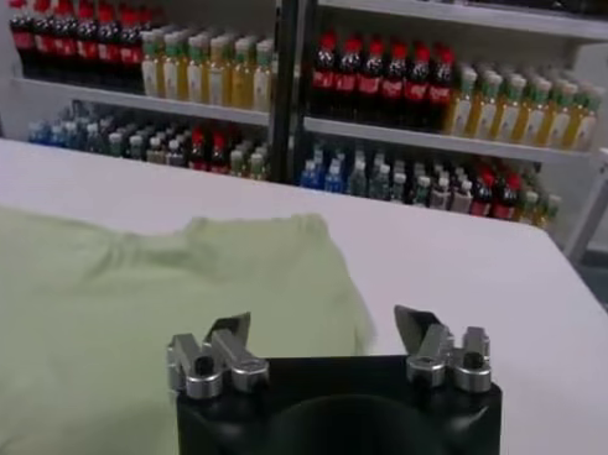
Give me the depth of the surface at [271, 76]. Report lengths in meters. Leave out the unit. Answer: 1.27
Along the viewing direction, how far away is the surface at [203, 291], in meters? Leave out the unit. Answer: 0.40
Taking 0.7 metres as the threshold, is the surface at [488, 51] beyond it from the camera? Answer: yes
I want the one farther from the camera, the surface at [178, 38] or the surface at [602, 272]. Answer: surface at [602, 272]
Which is farther away in this picture, the surface at [43, 271] or the surface at [140, 165]? Answer: surface at [140, 165]
Tell me the distance between the surface at [178, 38] and the surface at [140, 165]. Report lengths in meters. Leave out the unit. Answer: 0.83
